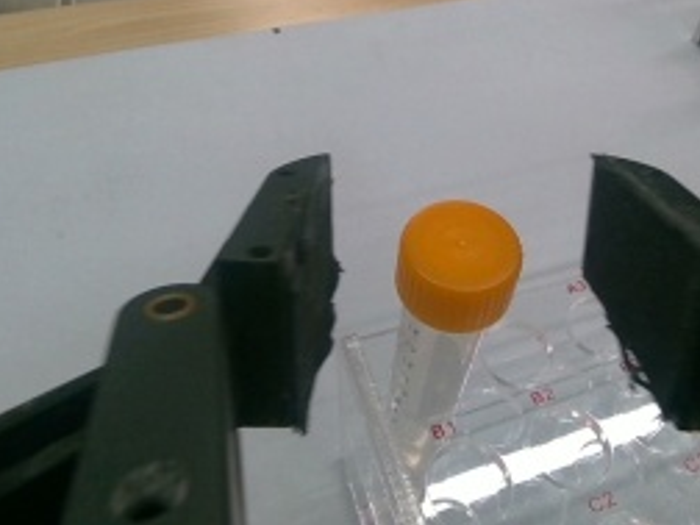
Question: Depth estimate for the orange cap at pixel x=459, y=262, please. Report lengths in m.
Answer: Somewhere near 0.098 m.

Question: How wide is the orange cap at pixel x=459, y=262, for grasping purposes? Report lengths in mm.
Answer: 19 mm, roughly.

